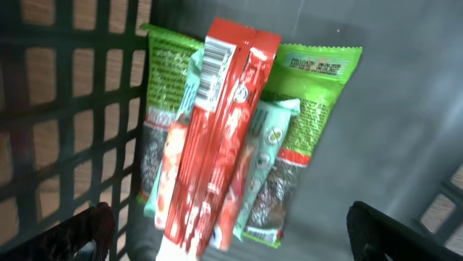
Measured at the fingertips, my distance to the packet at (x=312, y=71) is 110 mm.
